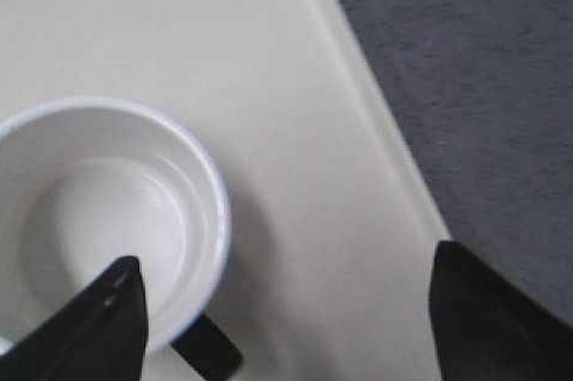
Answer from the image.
### Still short of the mug at pixel <86, 182> after the jaws advance 0.08 metres straight ahead? Answer yes or no.
yes

### What lateral and vertical jog brings the TCP onto the line toward the handle at pixel <202, 345>? Tell me briefly.
Go 0.036 metres left and 0.096 metres down.

### how much left or right till im lined up with the mug at pixel <86, 182>
Tell me briefly.
Probably 0.100 metres left.

### How much more must the gripper move forward for its fingers to be level with the handle at pixel <202, 345>? Tell me briefly.
0.100 metres along the approach axis.

